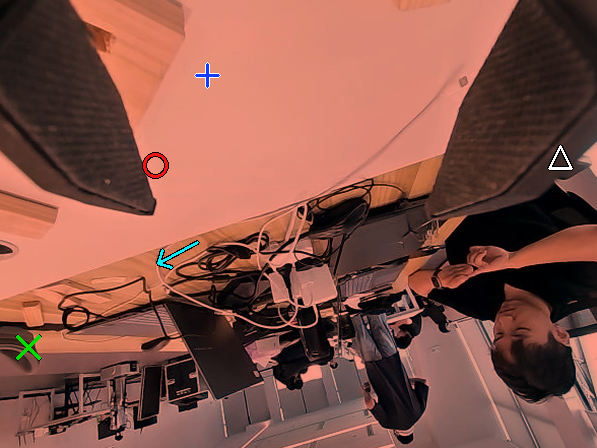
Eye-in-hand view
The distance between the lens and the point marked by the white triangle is 5 centimetres.
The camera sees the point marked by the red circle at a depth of 30 centimetres.
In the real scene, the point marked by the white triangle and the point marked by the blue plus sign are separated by 23 centimetres, point to point.
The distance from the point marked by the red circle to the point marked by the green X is 56 centimetres.
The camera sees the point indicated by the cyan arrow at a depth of 51 centimetres.
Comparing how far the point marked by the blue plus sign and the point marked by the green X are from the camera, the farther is the point marked by the green X.
